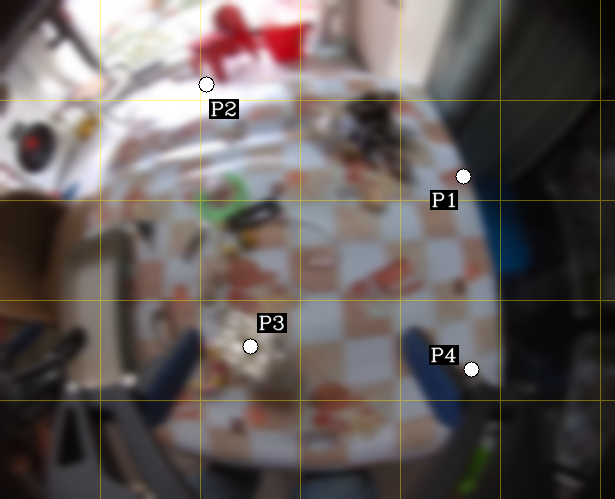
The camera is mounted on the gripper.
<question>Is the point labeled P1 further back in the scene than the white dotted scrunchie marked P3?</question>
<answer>Yes.</answer>
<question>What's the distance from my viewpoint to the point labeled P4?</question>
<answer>Depth: 25.8 cm.</answer>
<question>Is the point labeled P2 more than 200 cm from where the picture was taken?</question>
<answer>No.</answer>
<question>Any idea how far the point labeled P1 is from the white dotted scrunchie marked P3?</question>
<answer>44.7 cm or so.</answer>
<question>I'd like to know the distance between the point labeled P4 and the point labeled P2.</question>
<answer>197.7 cm</answer>
